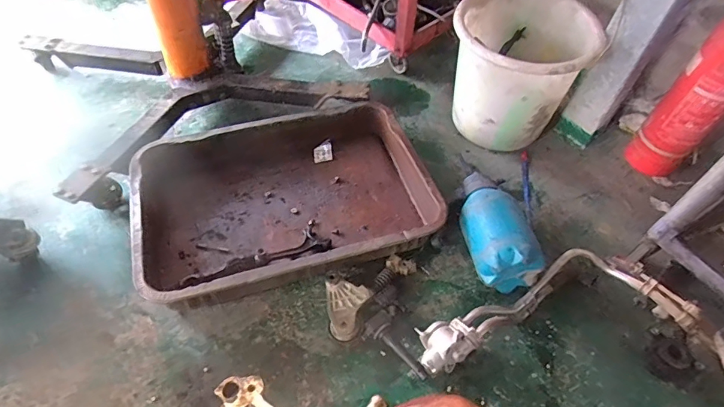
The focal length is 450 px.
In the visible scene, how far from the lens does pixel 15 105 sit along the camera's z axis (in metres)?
1.207

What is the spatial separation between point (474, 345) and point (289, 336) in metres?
0.354

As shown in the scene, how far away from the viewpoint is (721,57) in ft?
2.925

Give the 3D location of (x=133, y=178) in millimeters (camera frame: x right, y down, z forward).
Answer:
(-483, -54, 947)

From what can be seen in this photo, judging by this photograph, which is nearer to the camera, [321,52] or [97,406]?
[97,406]

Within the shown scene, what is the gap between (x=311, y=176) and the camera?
1.130 metres

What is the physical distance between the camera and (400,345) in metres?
0.857

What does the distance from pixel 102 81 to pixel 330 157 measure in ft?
2.287

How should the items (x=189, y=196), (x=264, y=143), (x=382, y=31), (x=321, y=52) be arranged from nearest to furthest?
1. (x=189, y=196)
2. (x=264, y=143)
3. (x=382, y=31)
4. (x=321, y=52)

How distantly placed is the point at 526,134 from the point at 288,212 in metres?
0.613

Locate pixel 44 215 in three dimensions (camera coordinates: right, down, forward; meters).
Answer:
(-0.710, 0.027, 1.000)

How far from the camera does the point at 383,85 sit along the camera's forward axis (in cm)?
130.2

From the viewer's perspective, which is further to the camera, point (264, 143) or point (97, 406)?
point (264, 143)

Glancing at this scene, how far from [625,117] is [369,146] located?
0.710 metres

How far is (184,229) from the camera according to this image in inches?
38.81

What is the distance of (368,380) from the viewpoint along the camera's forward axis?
2.708 feet

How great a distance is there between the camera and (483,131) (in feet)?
3.659

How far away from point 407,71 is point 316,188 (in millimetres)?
472

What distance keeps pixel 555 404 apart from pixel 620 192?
0.578 m

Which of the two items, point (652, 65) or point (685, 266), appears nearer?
point (685, 266)

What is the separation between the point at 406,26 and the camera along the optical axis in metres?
1.191

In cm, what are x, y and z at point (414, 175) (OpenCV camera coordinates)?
(12.0, -6.4, 102.8)

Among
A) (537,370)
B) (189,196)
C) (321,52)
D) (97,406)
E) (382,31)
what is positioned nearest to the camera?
(97,406)
